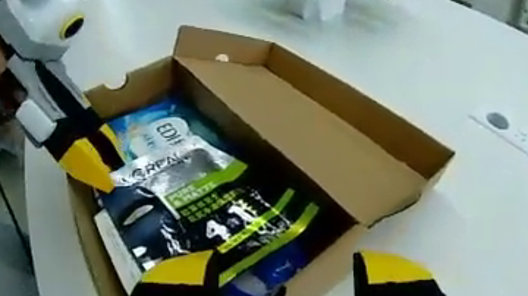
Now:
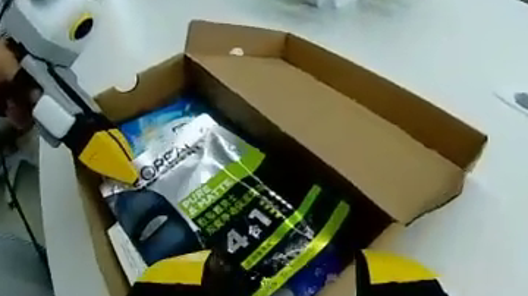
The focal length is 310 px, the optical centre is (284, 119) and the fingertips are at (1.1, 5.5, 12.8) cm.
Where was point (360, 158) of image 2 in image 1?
[330, 165]
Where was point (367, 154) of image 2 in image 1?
[338, 162]
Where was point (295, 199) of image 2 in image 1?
[272, 199]
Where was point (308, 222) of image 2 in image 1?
[281, 219]
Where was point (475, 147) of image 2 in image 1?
[442, 161]
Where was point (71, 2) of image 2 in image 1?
[62, 4]
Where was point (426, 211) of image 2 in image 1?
[386, 215]
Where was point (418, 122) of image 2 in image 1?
[390, 135]
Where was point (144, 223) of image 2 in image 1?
[130, 210]
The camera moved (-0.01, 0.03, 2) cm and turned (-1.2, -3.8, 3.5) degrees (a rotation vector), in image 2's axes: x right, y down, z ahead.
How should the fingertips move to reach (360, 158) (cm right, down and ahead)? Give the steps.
Match in image 1: (330, 165)
Lens distortion: small
With the camera's turn undone = (330, 165) rotated by (1.2, 3.8, -3.5) degrees = (354, 155)
Disparity in x = 354 - 360 = -6 px, too small to triangulate
Estimated depth ≈ 21.6 cm
Right of the camera = (x - centre x) · depth / focal length = (360 - 284) · 21.6 / 310 = 5.3 cm
Down from the camera = (y - centre y) · depth / focal length = (158 - 119) · 21.6 / 310 = 2.7 cm
Offset = (right, down, depth) - fingertips = (5.3, 2.7, 21.6) - (1.1, 5.5, 12.8) = (4.2, -2.8, 8.8) cm
Between the fingers? no
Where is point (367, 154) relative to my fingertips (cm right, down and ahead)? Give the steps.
Match in image 1: (338, 162)
Lens distortion: small
With the camera's turn undone = (338, 162) rotated by (1.2, 3.8, -3.5) degrees = (362, 152)
Disparity in x = 362 - 367 = -5 px, too small to triangulate
Estimated depth ≈ 22.7 cm
Right of the camera = (x - centre x) · depth / focal length = (367 - 284) · 22.7 / 310 = 6.1 cm
Down from the camera = (y - centre y) · depth / focal length = (154 - 119) · 22.7 / 310 = 2.6 cm
Offset = (right, down, depth) - fingertips = (6.1, 2.6, 22.7) - (1.1, 5.5, 12.8) = (5.0, -2.9, 9.9) cm
Between the fingers? no
